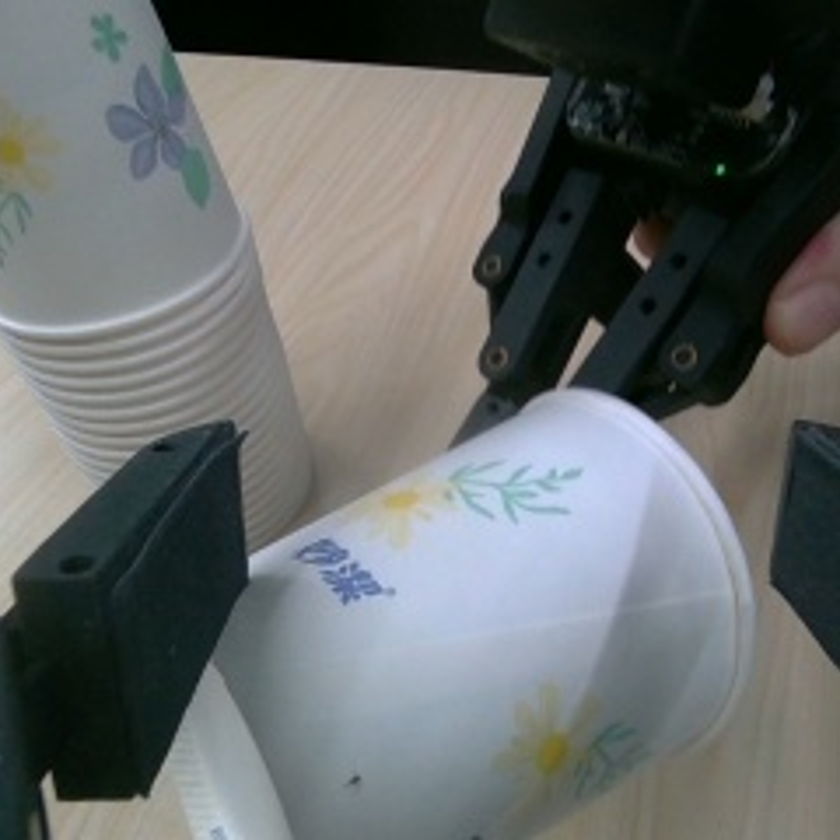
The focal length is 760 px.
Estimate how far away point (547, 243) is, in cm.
16.6
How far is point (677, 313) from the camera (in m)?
0.148
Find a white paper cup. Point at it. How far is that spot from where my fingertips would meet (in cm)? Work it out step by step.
Where the fingertips would meet: pixel (499, 470), depth ~ 11.4 cm
White paper cup: pixel (488, 645), depth ~ 11.2 cm
Forward = object depth - fingertip depth = 11.2 - 11.4 = -0.2 cm
Right of the fingertips ~ -0.2 cm
Down from the fingertips ~ 2.6 cm
Straight-line distance = sqrt(forward**2 + right**2 + down**2) = sqrt((-0.2)**2 + (-0.2)**2 + 2.6**2) = 2.6 cm
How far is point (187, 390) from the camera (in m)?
0.202
